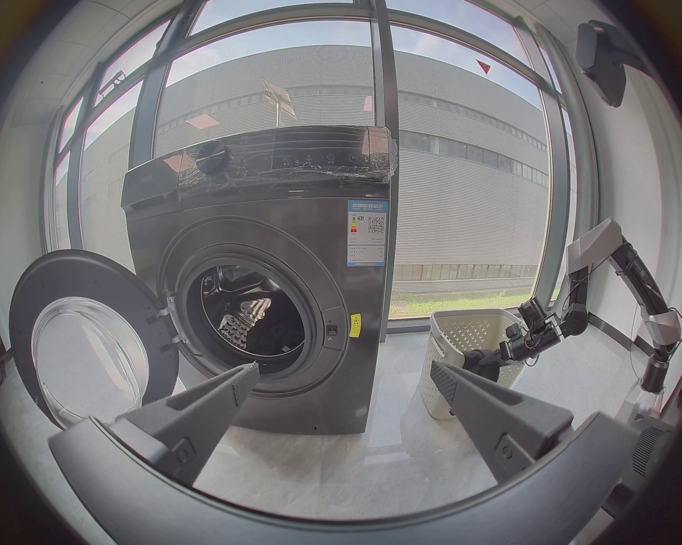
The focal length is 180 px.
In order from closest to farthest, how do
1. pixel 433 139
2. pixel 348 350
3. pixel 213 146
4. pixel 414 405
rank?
pixel 213 146 → pixel 348 350 → pixel 414 405 → pixel 433 139

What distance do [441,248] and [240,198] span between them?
3.358ft

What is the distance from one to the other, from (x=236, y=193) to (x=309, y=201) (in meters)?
0.127

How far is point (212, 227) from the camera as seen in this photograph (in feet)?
0.956

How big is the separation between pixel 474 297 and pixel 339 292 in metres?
1.212

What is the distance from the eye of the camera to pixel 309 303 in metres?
0.350

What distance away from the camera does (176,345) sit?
13.69 inches

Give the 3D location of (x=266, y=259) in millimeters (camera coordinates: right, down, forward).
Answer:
(-133, -23, 319)

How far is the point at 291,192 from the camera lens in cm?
27.4

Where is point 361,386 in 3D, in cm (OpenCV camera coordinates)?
(5.2, 28.7, 41.7)

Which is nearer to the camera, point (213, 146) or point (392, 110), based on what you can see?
point (213, 146)

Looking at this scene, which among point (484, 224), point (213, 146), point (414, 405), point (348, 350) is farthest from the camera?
point (484, 224)

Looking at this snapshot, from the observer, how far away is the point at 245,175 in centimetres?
25.6

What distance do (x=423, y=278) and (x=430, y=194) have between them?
0.474 metres

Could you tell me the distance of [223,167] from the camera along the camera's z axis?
0.251 meters

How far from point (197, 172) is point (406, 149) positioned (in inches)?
36.14

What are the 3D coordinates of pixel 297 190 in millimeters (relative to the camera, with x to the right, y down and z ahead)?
(-68, -130, 273)

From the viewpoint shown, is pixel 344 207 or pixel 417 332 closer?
pixel 344 207

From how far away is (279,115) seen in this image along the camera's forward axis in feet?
2.402

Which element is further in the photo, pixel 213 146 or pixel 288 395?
pixel 288 395

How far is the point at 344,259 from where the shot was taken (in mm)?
315

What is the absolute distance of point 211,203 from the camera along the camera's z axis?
27.3 cm

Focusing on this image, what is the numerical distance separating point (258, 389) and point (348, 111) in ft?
3.975
